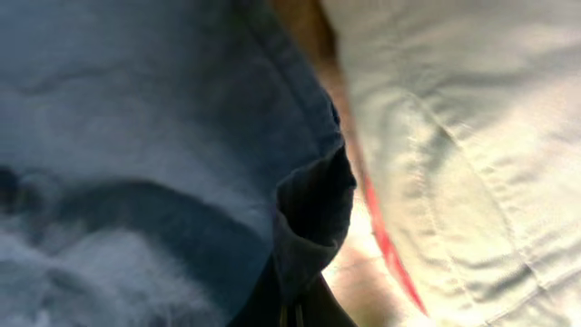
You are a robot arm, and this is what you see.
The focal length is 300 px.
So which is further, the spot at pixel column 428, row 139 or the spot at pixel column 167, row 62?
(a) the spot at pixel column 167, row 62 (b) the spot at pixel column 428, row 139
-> (a)
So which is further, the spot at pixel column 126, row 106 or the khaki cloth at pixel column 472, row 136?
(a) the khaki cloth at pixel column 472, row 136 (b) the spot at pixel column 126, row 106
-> (b)
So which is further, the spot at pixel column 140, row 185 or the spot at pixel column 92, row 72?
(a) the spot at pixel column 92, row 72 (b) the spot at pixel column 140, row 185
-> (b)
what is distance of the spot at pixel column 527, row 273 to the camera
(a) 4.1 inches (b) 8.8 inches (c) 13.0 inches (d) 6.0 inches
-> (d)
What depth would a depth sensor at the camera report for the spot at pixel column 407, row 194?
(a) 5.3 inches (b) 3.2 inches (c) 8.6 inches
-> (a)
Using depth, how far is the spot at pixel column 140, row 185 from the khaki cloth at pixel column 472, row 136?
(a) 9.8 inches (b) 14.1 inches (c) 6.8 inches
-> (c)
